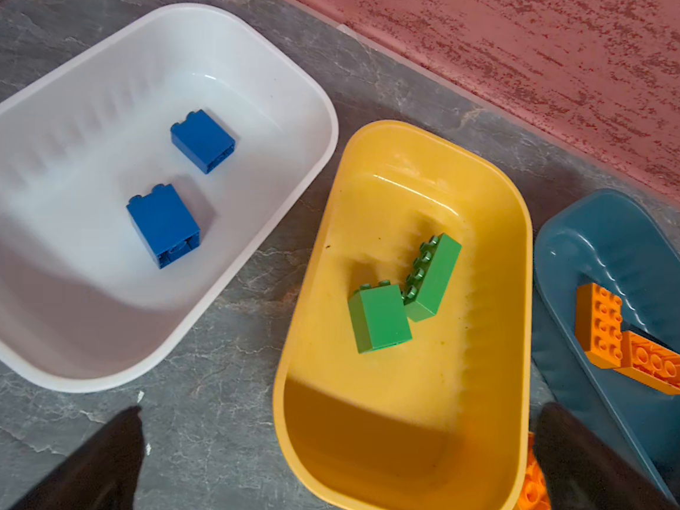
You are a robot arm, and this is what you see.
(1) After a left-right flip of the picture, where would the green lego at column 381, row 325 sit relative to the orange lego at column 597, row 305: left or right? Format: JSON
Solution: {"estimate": "right"}
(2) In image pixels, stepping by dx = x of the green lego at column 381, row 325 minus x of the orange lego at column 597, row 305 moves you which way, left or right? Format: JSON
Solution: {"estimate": "left"}
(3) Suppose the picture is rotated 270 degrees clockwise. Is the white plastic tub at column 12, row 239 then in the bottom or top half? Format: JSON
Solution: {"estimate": "bottom"}
